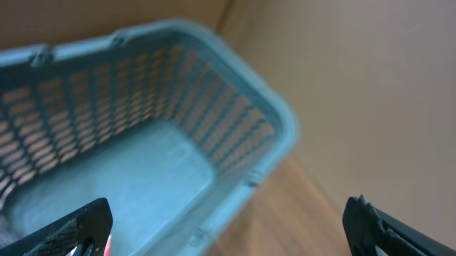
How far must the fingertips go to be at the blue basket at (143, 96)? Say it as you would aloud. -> forty-four centimetres
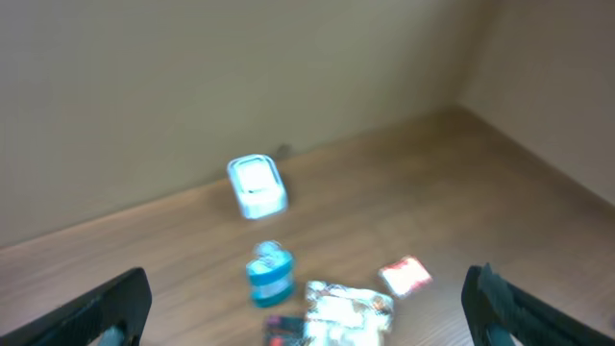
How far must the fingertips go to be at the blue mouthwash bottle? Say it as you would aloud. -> forty-one centimetres
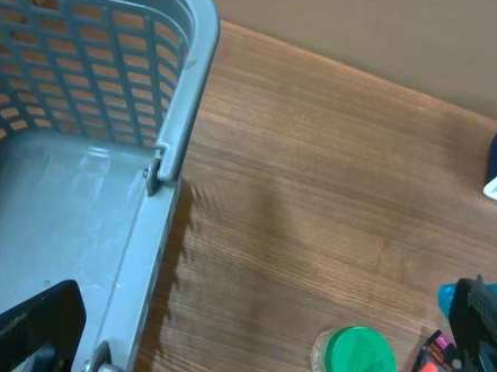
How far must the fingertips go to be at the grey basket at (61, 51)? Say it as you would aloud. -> thirty-four centimetres
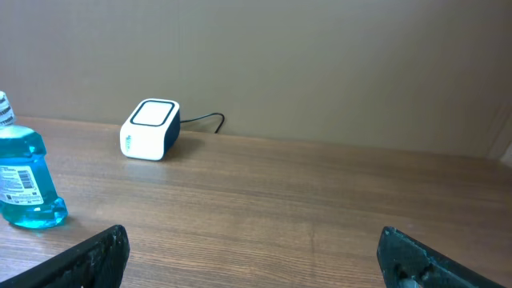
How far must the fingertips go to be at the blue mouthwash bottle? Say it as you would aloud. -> thirty-six centimetres
